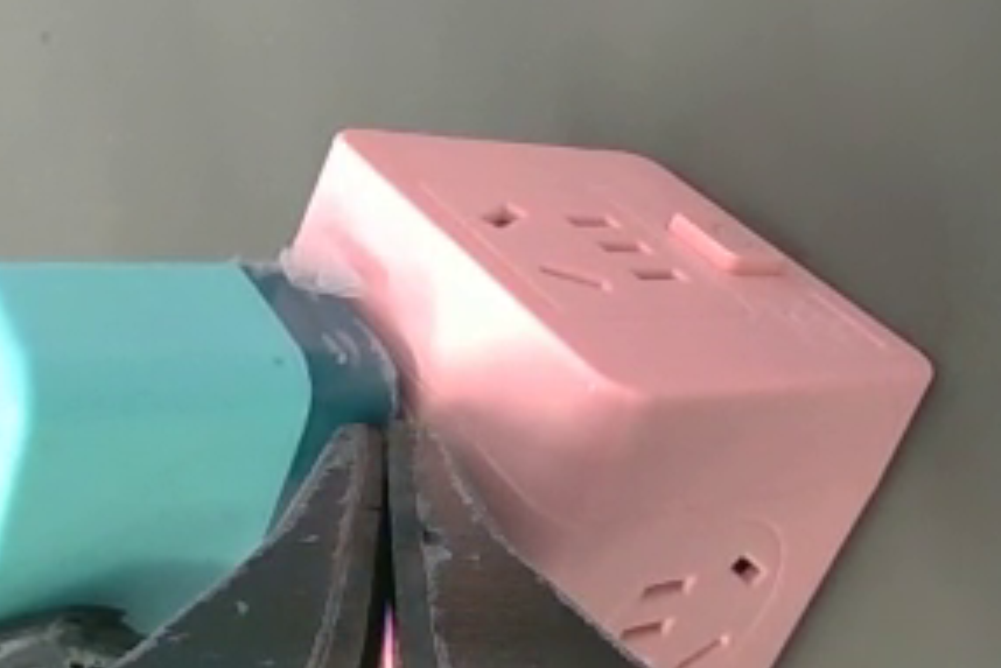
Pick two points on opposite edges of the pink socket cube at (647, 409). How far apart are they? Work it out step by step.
Actual size ≈ 8.1 cm
Endpoints: (322, 171), (839, 550)
Size in pixels = √((839 - 322)² + (550 - 171)²) = 641 px
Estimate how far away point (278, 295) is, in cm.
15.6
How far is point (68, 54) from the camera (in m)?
0.369
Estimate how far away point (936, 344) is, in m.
0.170
